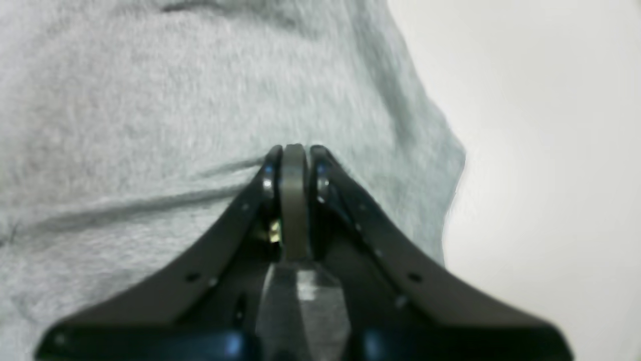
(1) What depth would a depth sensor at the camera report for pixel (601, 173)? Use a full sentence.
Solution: Along the camera's viewing axis, pixel (601, 173) is 16.0cm out.
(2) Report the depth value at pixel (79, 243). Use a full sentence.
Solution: The camera's distance to pixel (79, 243) comes out to 16.3cm.
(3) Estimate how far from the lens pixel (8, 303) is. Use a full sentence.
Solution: Measured from the camera, pixel (8, 303) is 15.5cm away.
